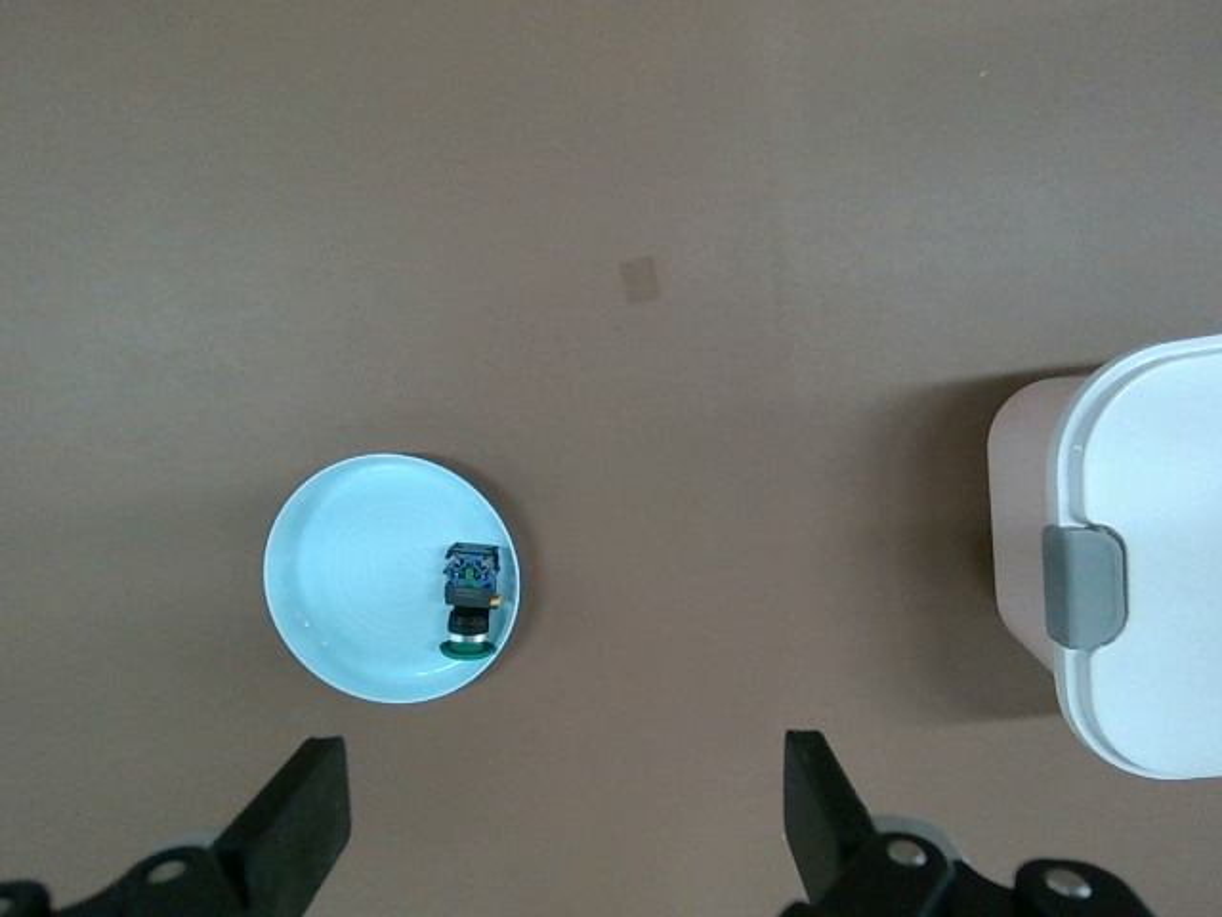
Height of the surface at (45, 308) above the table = 0.0 centimetres.
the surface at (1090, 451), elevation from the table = 15.7 centimetres.
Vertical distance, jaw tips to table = 37.4 centimetres.
